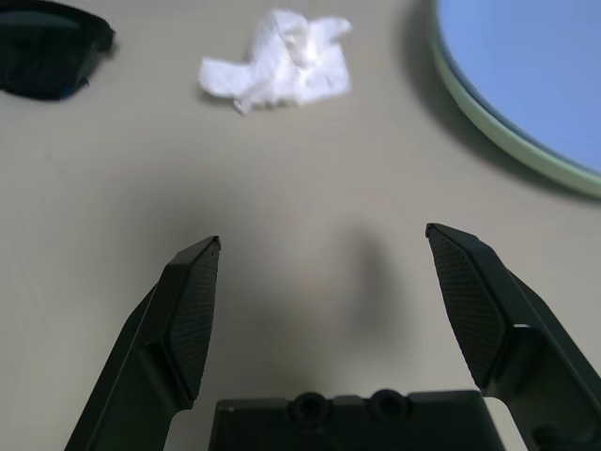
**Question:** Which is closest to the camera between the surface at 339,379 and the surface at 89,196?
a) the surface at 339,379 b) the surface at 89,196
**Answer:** a) the surface at 339,379

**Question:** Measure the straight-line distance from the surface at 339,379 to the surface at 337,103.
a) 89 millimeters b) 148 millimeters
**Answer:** b) 148 millimeters

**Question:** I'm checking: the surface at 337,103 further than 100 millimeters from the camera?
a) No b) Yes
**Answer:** b) Yes

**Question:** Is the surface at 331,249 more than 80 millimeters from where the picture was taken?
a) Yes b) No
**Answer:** a) Yes

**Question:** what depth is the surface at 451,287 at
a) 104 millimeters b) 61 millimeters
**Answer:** a) 104 millimeters

